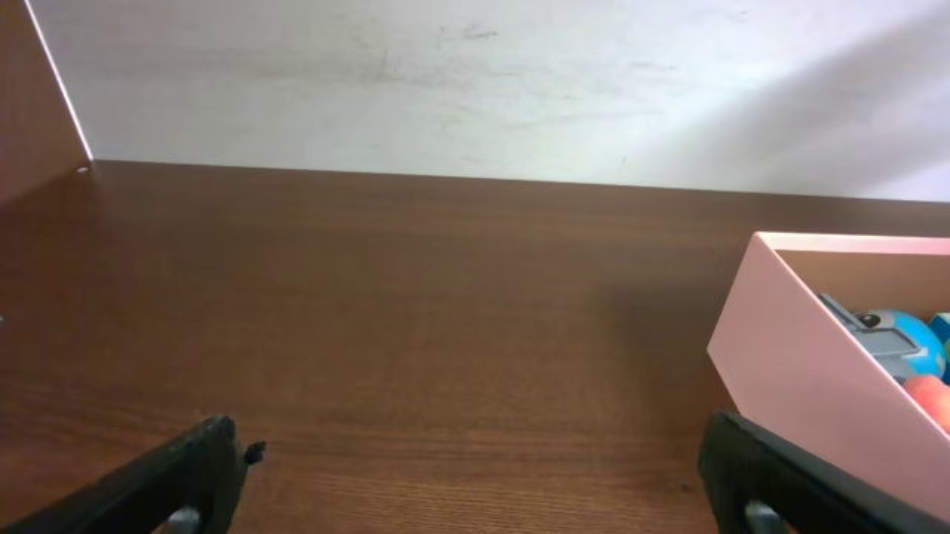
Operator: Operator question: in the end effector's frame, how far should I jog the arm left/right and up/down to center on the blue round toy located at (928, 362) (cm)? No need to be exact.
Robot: Move 27 cm to the right and 11 cm down.
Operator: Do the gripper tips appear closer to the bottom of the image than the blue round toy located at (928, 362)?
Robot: Yes.
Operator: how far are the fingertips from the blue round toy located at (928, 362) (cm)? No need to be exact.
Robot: Something like 34 cm.
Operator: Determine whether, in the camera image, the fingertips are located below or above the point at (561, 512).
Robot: The fingertips appear above the point at (561, 512) in the camera image.
